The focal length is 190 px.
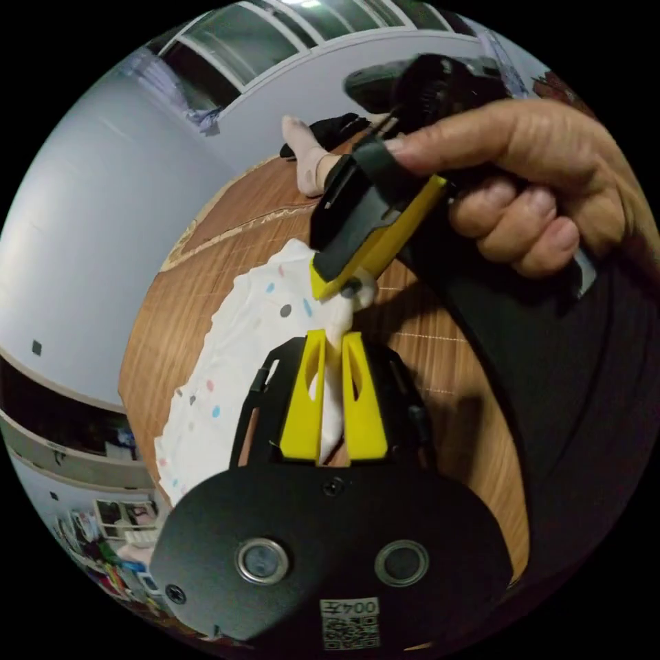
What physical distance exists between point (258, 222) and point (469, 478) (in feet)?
2.77

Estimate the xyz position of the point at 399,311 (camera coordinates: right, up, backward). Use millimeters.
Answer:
(104, 38, -286)

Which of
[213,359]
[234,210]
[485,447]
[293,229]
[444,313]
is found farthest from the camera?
[234,210]

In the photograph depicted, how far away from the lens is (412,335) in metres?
0.27

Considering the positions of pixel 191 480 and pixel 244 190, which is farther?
pixel 244 190

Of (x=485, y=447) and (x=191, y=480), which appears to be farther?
(x=191, y=480)

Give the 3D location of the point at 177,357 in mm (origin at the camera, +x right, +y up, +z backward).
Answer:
(-517, -71, -525)

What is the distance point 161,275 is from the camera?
1.07m

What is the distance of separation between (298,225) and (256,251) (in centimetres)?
14.3

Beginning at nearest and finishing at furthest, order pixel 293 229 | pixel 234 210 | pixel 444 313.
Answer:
pixel 444 313, pixel 293 229, pixel 234 210

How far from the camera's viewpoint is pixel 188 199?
5.084 ft

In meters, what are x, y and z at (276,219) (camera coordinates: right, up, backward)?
(-0.179, 0.374, -0.544)

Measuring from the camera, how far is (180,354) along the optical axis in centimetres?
52.0

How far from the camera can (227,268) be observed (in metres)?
0.56

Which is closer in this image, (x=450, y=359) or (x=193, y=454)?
(x=450, y=359)

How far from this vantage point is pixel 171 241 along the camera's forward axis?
1.55 metres

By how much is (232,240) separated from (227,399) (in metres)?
0.60

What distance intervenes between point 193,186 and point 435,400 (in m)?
2.90

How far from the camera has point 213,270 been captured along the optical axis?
607mm

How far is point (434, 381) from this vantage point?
0.763 ft

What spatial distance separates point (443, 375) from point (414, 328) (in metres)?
0.08

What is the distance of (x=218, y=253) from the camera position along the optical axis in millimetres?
645

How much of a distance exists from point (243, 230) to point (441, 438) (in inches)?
32.12
